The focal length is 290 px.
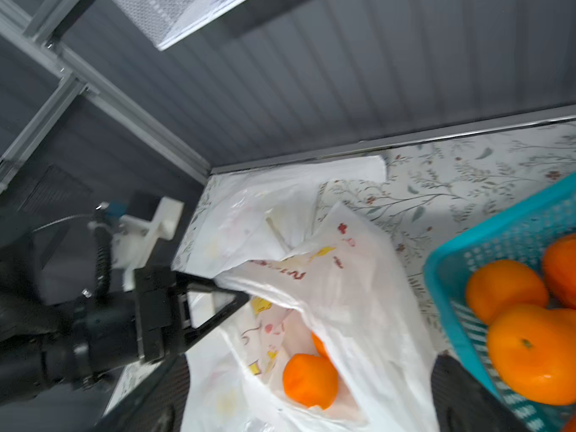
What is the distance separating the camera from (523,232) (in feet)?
0.91

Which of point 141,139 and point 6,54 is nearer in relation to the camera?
point 6,54

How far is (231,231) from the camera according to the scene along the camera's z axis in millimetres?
691

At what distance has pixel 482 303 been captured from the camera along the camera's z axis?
29.1cm

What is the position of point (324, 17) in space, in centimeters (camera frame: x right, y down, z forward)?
(5.6, -27.3, 41.1)

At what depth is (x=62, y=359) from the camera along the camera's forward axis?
21.1 cm

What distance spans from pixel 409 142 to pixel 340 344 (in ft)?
1.34

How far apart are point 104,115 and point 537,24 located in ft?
2.90

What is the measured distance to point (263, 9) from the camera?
0.43 m

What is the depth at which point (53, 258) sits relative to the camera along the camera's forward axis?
2.213 ft

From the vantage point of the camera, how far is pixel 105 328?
0.740ft

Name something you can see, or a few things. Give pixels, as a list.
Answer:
- bag [359, 277]

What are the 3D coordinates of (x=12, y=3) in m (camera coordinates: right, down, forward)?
(-0.534, -0.388, 0.599)

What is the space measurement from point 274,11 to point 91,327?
1.435 feet

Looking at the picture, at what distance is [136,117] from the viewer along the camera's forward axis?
799 millimetres

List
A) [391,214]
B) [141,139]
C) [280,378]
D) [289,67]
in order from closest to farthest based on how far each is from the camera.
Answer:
[280,378]
[391,214]
[289,67]
[141,139]

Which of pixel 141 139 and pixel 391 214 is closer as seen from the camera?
pixel 391 214

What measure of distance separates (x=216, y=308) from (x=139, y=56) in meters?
0.57
